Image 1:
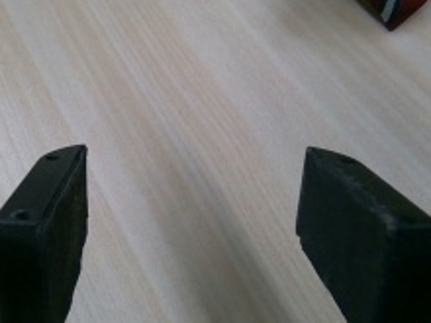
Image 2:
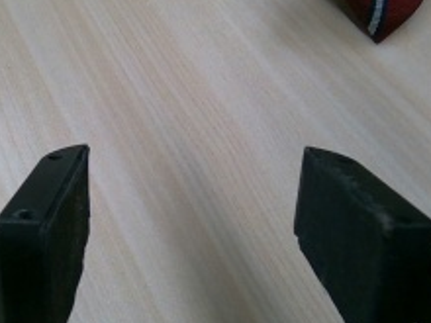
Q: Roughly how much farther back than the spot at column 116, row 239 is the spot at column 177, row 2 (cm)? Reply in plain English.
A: Just about 2.8 cm.
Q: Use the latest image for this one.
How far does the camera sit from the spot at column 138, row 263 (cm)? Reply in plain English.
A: The spot at column 138, row 263 sits about 15.5 cm away.
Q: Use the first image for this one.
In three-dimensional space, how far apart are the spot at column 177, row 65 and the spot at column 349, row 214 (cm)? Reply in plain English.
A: Best guess: 10.4 cm.
